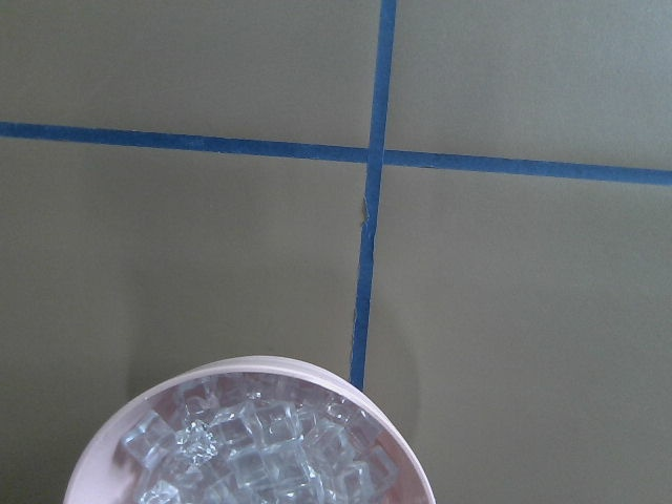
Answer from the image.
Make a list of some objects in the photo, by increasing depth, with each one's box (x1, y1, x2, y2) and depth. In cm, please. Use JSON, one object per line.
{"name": "pink bowl", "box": [64, 356, 436, 504], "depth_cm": 27.9}
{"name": "clear ice cube", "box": [326, 396, 357, 425], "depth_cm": 28.0}
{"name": "clear ice cube", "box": [296, 404, 319, 435], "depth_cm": 28.6}
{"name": "clear ice cube", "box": [303, 418, 356, 475], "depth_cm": 28.6}
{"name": "clear ice cube", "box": [253, 401, 300, 446], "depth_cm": 28.7}
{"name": "clear ice cube", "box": [260, 442, 309, 488], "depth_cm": 28.8}
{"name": "clear ice cube", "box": [122, 411, 174, 469], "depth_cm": 29.0}
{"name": "clear ice cube", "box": [230, 448, 271, 489], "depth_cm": 29.0}
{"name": "clear ice cube", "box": [210, 403, 254, 453], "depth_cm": 29.1}
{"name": "clear ice cube", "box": [345, 410, 382, 453], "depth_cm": 29.1}
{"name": "clear ice cube", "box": [244, 373, 278, 401], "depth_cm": 29.1}
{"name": "clear ice cube", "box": [173, 377, 216, 404], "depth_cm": 29.5}
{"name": "clear ice cube", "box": [153, 456, 205, 489], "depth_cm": 29.5}
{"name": "clear ice cube", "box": [361, 445, 399, 497], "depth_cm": 29.6}
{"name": "clear ice cube", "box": [215, 373, 247, 408], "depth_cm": 29.6}

